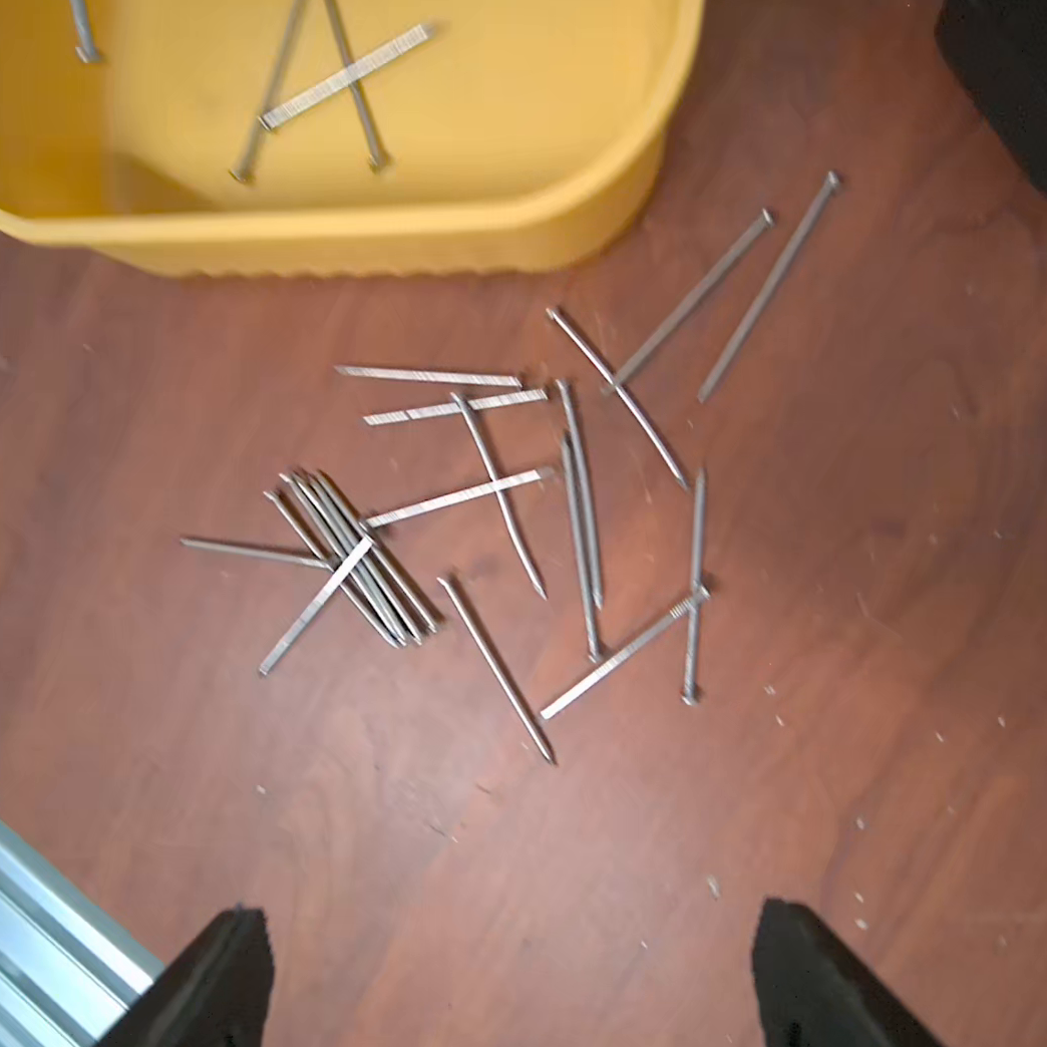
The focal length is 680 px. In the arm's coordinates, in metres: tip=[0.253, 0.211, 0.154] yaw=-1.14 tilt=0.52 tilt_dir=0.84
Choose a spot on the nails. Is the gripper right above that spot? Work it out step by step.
Nails: at (362, 560)
Where the gripper would land: (610, 727)
Offset right in the picture ≈ -0.092 m
Offset up in the picture ≈ 0.054 m
Picture right, in the arm's axes = (cos(yaw), sin(yaw)) = (cos(-1.14), sin(-1.14)) = (0.418, -0.909)
Picture up, in the arm's axes = (-sin(yaw), cos(yaw)) = (0.909, 0.418)
Move = offset right · picture right + offset up · picture up = -0.092 · (0.418, -0.909) + 0.054 · (0.909, 0.418) = (0.011, 0.106) m
Target = tip + move = (0.253, 0.211) + (0.011, 0.106) = (0.264, 0.317) m
Distance to move = √(0.011² + 0.106²) = 0.107 m
Lined up (within 0.02 m)? 0.107 ≥ 0.02, so no
